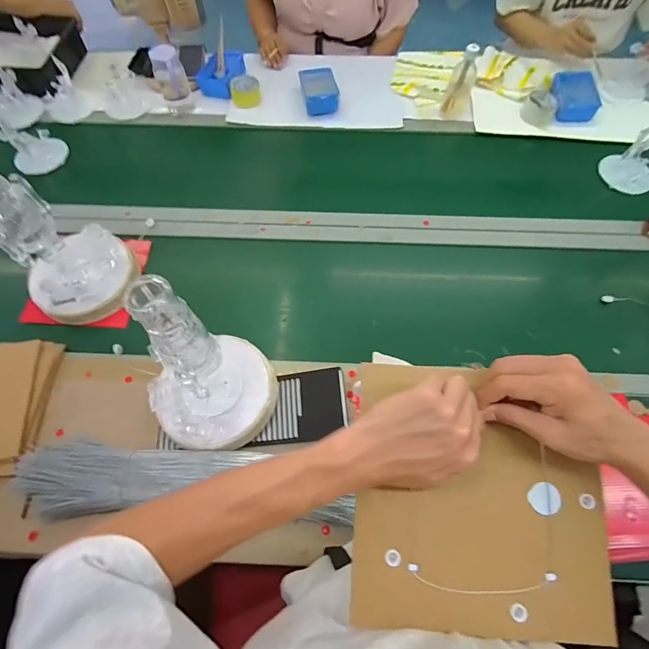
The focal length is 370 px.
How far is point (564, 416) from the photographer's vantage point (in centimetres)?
28.8

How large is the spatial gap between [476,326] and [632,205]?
1.704 feet

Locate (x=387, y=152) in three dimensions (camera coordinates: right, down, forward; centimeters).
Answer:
(19.0, -51.6, 111.6)

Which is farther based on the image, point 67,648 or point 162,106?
point 162,106

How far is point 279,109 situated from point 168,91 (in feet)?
0.972

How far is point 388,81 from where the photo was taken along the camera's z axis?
3.669 ft

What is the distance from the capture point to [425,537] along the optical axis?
1.057 ft

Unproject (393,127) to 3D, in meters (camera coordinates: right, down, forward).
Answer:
(0.194, -0.551, 1.038)

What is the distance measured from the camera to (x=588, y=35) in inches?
41.42

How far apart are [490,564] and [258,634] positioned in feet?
0.686

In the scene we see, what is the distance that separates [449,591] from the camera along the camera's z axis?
31.4cm

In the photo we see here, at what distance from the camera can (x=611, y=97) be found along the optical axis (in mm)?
1068

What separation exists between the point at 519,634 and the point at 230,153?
1.407 meters

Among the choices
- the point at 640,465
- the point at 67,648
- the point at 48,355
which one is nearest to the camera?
the point at 67,648

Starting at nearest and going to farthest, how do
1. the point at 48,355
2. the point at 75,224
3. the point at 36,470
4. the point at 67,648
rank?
the point at 67,648
the point at 36,470
the point at 48,355
the point at 75,224

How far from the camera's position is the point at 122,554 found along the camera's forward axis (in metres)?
0.247

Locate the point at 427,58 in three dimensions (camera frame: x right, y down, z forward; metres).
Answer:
(0.325, -0.838, 1.170)

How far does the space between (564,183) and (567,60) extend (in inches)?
18.30

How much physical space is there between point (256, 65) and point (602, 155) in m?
1.001

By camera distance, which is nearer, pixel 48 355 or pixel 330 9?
pixel 48 355

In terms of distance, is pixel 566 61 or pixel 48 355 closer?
pixel 48 355

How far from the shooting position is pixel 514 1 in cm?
121.4

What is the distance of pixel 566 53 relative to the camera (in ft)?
3.690
